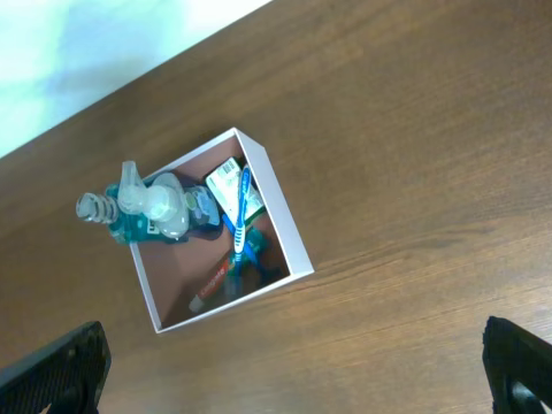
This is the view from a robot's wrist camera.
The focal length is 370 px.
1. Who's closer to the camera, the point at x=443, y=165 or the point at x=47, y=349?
The point at x=47, y=349, I think.
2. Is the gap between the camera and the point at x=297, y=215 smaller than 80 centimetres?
yep
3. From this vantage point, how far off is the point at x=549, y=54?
42.5 centimetres from the camera.
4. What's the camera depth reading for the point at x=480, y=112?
Its depth is about 44.3 centimetres.
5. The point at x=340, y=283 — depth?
Somewhere near 47.7 centimetres.
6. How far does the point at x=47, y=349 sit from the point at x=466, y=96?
That's roughly 49.6 centimetres.
